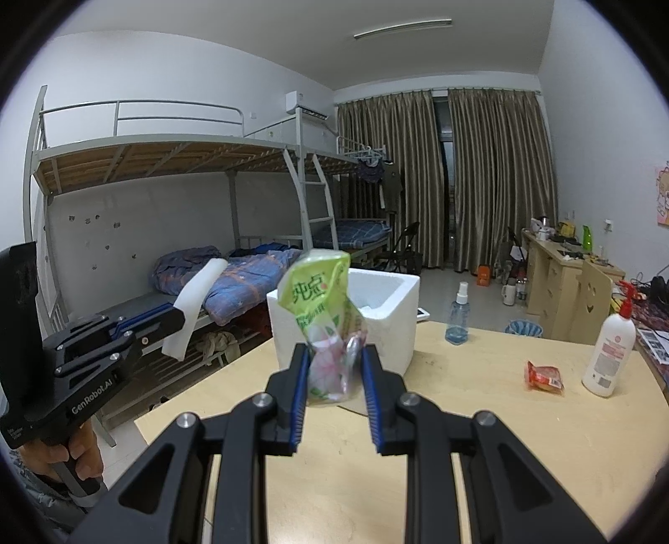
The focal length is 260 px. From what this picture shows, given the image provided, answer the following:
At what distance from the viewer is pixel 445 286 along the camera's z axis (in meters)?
2.876

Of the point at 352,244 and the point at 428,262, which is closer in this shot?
the point at 352,244

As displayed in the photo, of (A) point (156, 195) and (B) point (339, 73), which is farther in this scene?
(B) point (339, 73)

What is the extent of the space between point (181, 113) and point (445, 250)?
379.3cm

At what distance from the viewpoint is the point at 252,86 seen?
2.272 meters

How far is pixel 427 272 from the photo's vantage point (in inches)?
136.68

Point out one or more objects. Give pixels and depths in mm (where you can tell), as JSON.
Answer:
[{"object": "foam sheet", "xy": [196, 301], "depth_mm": 183}, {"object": "clear spray bottle", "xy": [458, 314]}, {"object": "foam box", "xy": [389, 322], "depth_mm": 278}, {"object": "green tissue pack", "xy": [323, 310], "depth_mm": 111}, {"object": "white lotion pump bottle", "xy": [608, 356]}, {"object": "wooden table", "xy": [516, 420], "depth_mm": 259}]

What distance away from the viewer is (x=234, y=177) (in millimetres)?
2383

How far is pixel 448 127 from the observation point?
2929mm

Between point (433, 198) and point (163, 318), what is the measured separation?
145.06 inches

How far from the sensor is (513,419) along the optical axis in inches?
10.37

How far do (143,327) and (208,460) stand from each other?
4.94 inches

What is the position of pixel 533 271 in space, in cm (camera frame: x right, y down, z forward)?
(187.1, -12.8, 187.8)

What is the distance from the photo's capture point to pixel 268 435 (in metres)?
0.066

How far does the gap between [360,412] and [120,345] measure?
0.304 m

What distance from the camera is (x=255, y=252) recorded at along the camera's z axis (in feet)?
7.056

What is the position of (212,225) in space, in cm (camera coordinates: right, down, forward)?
(-120.4, -58.8, 228.8)

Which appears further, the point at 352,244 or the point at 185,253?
the point at 352,244
